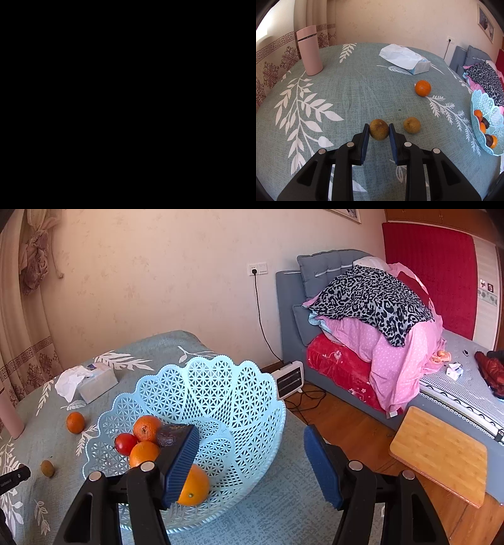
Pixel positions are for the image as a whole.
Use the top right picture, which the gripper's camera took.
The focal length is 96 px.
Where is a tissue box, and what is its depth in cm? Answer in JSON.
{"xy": [405, 59], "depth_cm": 25.0}
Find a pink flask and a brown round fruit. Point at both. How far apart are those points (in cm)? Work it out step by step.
Pink flask: at (309, 50), depth ≈ 19.2 cm
Brown round fruit: at (379, 130), depth ≈ 11.0 cm
Difference across the image ≈ 27.0 cm
Depth difference = 19.2 − 11.0 = 8.2 cm
Distance = √(difference across the image² + depth difference²) = √(27.0² + 8.2²) = 28.2 cm
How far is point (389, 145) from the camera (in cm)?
13.4
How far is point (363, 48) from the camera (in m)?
0.36
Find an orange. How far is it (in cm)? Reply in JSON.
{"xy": [423, 87], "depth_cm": 19.6}
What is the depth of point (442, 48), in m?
1.00
